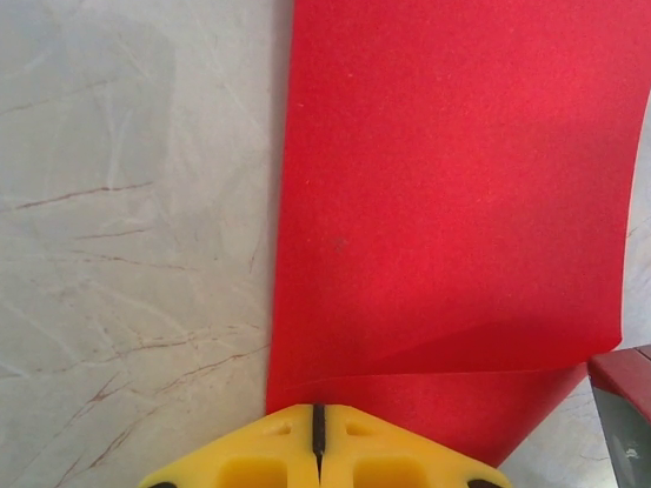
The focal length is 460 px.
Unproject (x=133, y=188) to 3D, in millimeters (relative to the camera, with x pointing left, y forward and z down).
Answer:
(28, 66, -8)

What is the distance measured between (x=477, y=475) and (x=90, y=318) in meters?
0.060

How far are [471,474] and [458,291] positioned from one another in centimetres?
4.5

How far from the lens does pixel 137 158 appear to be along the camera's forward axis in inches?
2.56

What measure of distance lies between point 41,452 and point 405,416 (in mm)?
72

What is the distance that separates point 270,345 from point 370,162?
0.037 meters

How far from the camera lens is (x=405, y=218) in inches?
3.53

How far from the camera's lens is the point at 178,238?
7.1cm

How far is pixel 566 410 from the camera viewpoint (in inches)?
5.52

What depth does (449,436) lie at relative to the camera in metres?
0.113

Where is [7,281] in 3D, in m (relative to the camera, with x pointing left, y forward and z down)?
(0.043, 0.061, 0.005)

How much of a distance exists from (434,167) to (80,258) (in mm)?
64

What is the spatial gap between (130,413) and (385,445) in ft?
0.137

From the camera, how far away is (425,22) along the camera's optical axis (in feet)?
0.262

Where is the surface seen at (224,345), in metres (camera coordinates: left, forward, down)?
(0.018, 0.079, 0.018)

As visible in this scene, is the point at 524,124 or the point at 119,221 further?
the point at 524,124

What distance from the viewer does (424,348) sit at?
0.101 metres

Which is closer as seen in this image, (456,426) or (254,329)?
(254,329)

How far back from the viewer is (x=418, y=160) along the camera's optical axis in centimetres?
8.8

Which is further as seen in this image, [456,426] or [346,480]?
[456,426]

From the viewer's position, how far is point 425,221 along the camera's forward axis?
0.303ft
